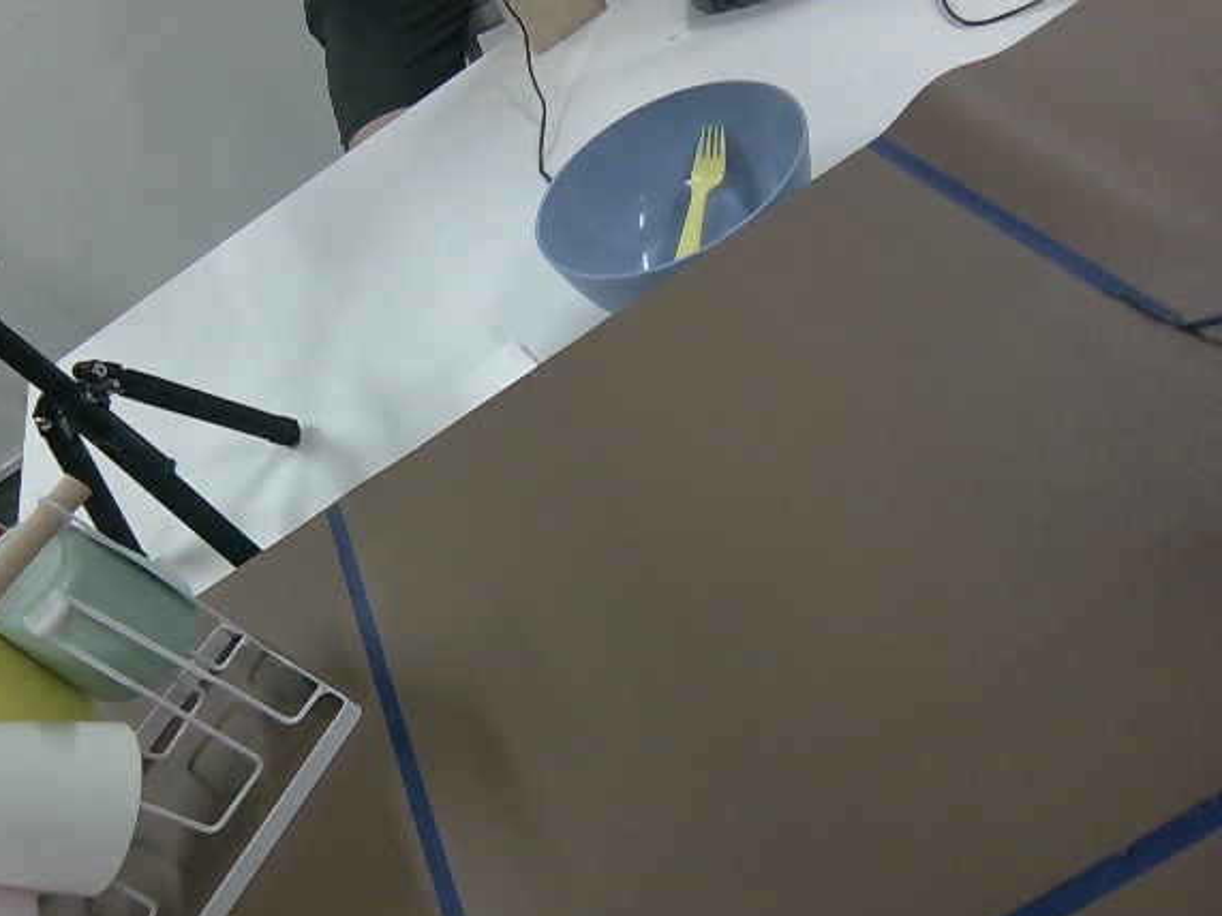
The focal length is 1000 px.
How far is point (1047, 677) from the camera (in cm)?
37.2
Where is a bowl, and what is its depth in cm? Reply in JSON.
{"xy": [611, 215], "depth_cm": 74.2}
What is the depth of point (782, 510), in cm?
47.0
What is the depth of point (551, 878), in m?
0.419
